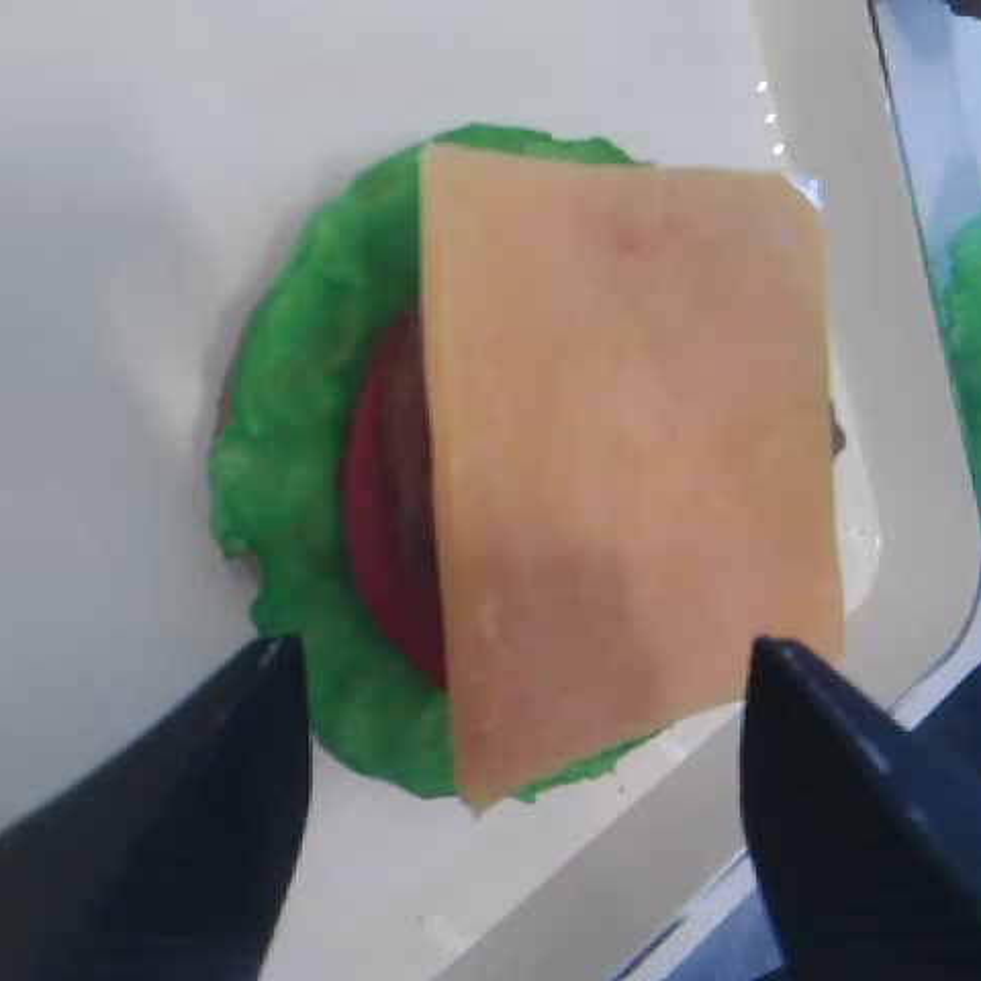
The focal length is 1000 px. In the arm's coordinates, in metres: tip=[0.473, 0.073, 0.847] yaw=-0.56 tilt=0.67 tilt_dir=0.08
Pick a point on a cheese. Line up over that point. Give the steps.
Cheese: at (632, 471)
Where the gripper would land: (480, 658)
Gap right in the picture ≈ 0.025 m
Gap up in the picture ≈ 0.024 m
Picture right, in the arm's axes = (cos(yaw), sin(yaw)) = (cos(-0.56), sin(-0.56)) = (0.847, -0.531)
Picture up, in the arm's axes = (-sin(yaw), cos(yaw)) = (0.531, 0.847)
Move = gap right × picture right + gap up × picture up = 0.025 × (0.847, -0.531) + 0.024 × (0.531, 0.847) = (0.034, 0.007) m
Goal = tip + move = (0.473, 0.073) + (0.034, 0.007) = (0.507, 0.080) m
Distance to move = √(0.034² + 0.007²) = 0.035 m
Lined up already (within 0.02 m)? 0.035 ≥ 0.02, so no
